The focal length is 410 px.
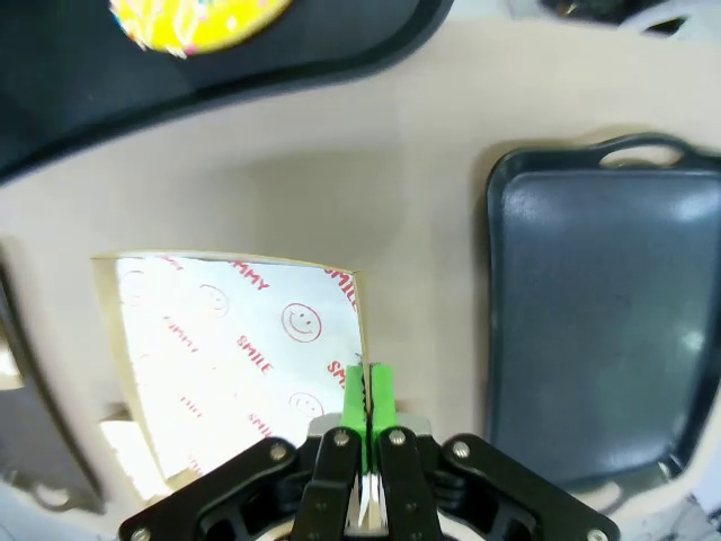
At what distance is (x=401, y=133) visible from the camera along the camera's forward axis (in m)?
0.27

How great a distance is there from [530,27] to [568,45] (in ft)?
0.10

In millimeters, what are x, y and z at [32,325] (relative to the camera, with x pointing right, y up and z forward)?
(-371, -50, 345)

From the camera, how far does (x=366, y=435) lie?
113 millimetres

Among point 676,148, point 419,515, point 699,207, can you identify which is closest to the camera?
point 419,515

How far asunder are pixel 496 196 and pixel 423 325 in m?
0.11

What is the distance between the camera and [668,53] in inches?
8.88

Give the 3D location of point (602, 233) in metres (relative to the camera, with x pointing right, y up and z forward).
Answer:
(0.191, 0.037, 0.292)

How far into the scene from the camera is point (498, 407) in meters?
0.34

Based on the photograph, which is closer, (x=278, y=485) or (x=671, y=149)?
(x=278, y=485)

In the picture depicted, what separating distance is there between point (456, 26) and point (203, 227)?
23.9 cm

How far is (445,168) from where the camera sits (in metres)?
0.28

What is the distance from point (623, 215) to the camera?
28.7cm

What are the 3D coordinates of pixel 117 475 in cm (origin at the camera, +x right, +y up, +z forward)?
(-31.5, -24.8, 41.1)

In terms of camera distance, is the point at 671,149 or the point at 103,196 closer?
the point at 671,149

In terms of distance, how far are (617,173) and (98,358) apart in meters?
0.51

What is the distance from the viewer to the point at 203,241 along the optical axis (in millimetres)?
305

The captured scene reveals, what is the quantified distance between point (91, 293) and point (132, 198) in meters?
0.11

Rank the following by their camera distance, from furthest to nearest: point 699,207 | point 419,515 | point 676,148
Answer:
point 699,207 > point 676,148 > point 419,515

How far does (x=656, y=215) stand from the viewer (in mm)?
285

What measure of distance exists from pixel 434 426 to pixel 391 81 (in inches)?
11.29

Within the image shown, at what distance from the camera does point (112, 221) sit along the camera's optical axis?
0.30m
